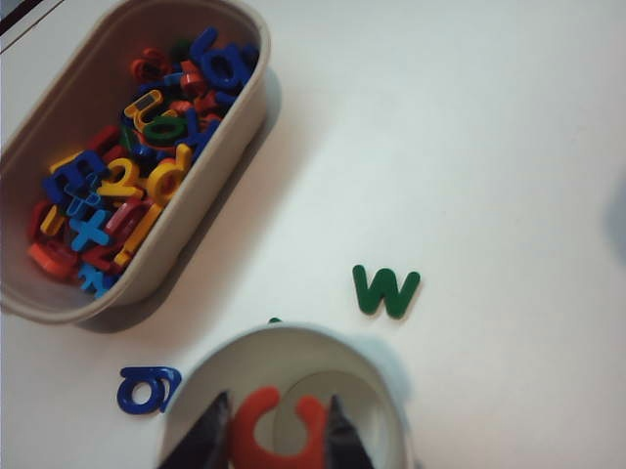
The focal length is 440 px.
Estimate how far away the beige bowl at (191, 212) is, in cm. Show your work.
Physical size ≈ 10.7 cm
Edge pixels: (36, 107), (212, 206)
Apparent size = √((212 − 36)² + (206 − 107)²) = 202 px
Depth = focal length × physical size ÷ apparent size = 440 × 10.7 ÷ 202 = 23.3 cm
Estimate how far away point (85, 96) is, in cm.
25.3
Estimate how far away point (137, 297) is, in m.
0.223
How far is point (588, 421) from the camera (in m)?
0.182
